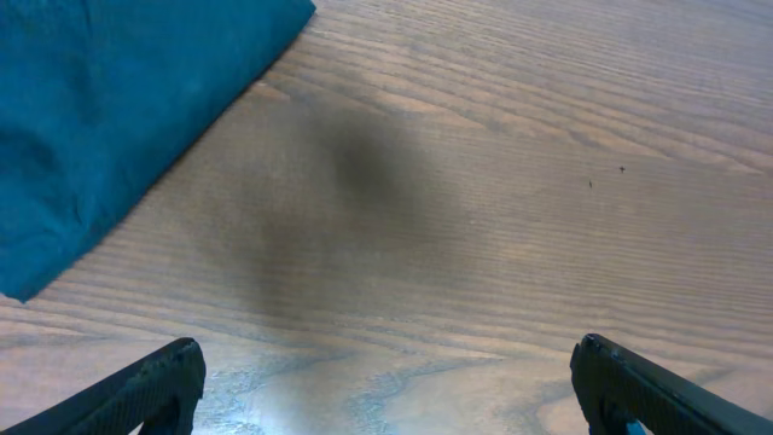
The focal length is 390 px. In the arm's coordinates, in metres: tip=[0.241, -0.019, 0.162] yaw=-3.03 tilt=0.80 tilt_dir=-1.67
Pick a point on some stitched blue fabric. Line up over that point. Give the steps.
Stitched blue fabric: at (125, 70)
Spot straight below the gripper: (332, 349)
Gap right in the image ≈ -0.142 m
Gap up in the image ≈ 0.166 m
Image right, in the arm's axes = (cos(yaw), sin(yaw)) = (cos(-3.03), sin(-3.03)) = (-0.994, -0.111)
Image up, in the arm's axes = (-sin(yaw), cos(yaw)) = (0.111, -0.994)
Move = gap right * image right + gap up * image up = -0.142 * (-0.994, -0.111) + 0.166 * (0.111, -0.994) = (0.160, -0.149) m
Target = tip + move = (0.241, -0.019) + (0.160, -0.149) = (0.401, -0.168) m
Length of the move = sqrt(0.160^2 + (-0.149)^2) = 0.219 m
Lined up to begin with (within 0.02 m)? 0.219 >= 0.02, so no
